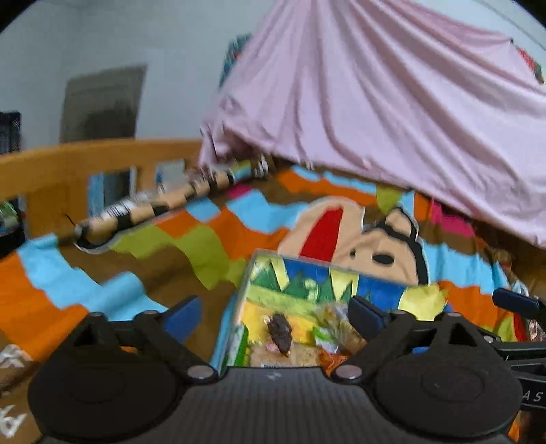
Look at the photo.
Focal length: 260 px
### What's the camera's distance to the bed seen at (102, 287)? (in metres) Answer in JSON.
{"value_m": 0.190}

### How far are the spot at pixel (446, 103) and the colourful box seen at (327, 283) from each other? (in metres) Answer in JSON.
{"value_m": 0.588}

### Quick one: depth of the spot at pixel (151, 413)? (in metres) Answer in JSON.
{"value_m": 0.040}

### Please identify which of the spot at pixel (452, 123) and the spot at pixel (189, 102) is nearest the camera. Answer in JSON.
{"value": "spot at pixel (452, 123)"}

